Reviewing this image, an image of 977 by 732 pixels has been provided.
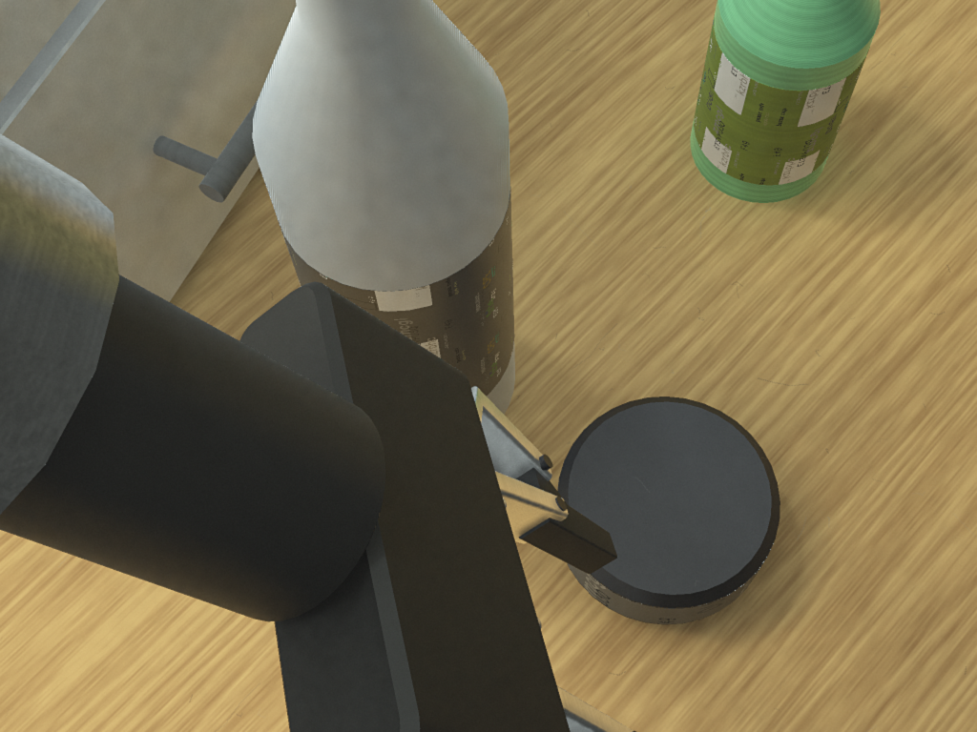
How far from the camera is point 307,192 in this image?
359 mm

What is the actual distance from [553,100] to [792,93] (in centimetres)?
13.5

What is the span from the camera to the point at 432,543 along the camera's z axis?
0.892 feet

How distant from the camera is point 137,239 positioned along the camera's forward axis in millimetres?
511

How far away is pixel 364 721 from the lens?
236mm

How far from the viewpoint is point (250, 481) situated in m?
0.228

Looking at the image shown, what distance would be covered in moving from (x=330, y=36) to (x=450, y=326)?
0.426 ft

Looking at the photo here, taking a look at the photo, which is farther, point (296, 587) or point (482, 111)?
point (482, 111)

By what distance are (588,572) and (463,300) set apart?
9.8cm

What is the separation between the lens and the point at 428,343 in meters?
0.432

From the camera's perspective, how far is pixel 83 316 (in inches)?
7.55

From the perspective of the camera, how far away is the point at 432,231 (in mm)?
368

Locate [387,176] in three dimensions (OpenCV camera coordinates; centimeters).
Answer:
(-2.8, -5.2, 35.0)

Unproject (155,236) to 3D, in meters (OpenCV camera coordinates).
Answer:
(-0.136, -0.053, 0.523)

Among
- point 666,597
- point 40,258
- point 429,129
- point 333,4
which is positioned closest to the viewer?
point 40,258

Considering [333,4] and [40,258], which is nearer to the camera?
[40,258]

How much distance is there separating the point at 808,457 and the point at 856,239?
10.7cm

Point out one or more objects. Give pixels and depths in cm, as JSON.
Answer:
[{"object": "can", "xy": [673, 507], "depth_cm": 48.3}]
